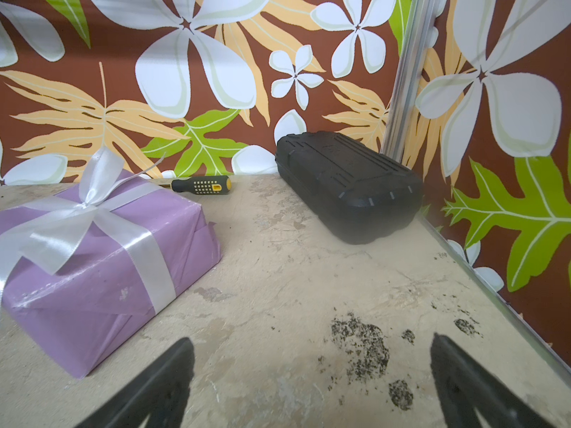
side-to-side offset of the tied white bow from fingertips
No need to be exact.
left: 16 centimeters

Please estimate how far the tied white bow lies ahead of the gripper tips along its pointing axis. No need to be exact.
~6 centimeters

